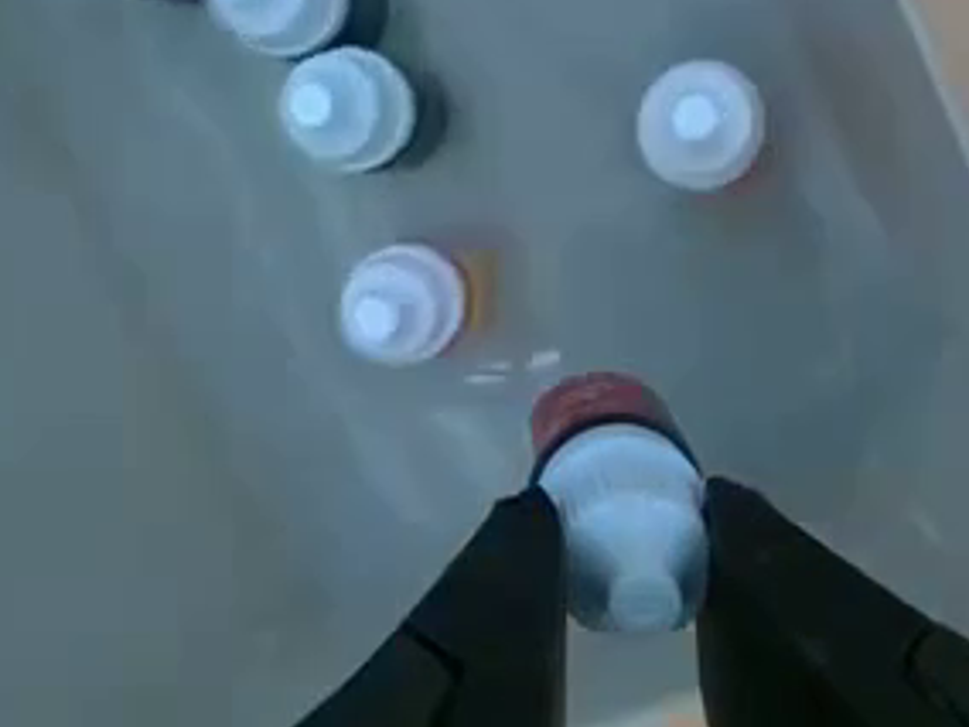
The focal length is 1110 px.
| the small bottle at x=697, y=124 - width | 17 millimeters |
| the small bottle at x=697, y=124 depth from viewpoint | 155 millimeters |
